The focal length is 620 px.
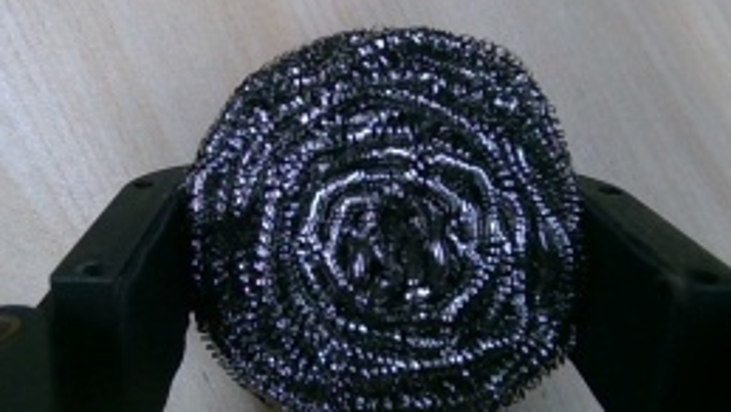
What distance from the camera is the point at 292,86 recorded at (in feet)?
0.229

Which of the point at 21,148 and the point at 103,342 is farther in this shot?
the point at 21,148

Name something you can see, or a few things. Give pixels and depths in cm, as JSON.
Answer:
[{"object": "scrubber", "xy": [382, 235], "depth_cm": 6.7}]

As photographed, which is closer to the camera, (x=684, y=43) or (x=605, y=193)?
(x=605, y=193)

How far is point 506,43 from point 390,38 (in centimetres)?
5.8

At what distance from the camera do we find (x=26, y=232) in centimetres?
11.2

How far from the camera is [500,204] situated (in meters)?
0.069

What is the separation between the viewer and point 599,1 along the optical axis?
12.3 centimetres

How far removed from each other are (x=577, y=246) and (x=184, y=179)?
0.171 ft

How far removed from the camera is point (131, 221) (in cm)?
7.3

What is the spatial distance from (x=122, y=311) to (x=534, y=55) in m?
0.093

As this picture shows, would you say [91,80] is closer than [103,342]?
No

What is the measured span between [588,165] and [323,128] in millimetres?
72

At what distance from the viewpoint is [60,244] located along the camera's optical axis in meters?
0.113

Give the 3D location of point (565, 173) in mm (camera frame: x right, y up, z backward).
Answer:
(23, 4, -72)

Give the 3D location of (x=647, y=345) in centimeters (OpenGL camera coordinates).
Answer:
(3.0, -1.5, -7.1)

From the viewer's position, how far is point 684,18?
0.408ft

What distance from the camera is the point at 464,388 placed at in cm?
7.0
